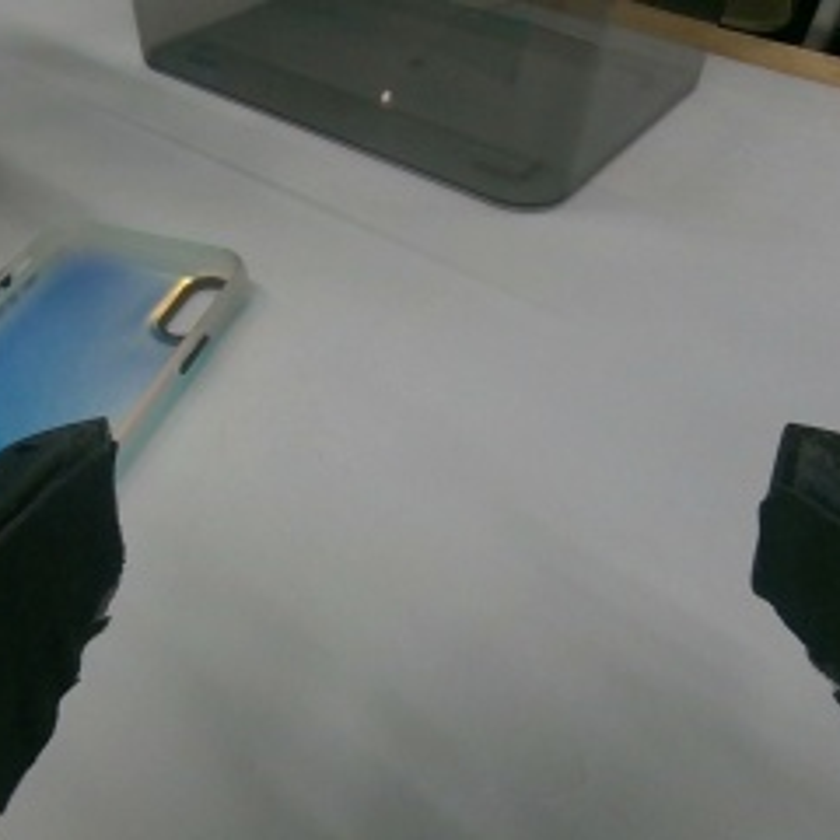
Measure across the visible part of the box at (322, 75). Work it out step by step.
Real size ≈ 23.3 cm
Edge pixels: (141, 49), (654, 125)
Apparent size = √((654 − 141)² + (125 − 49)²) = 519 px
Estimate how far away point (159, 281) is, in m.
0.249
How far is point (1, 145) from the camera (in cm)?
31.3
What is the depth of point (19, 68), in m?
0.365
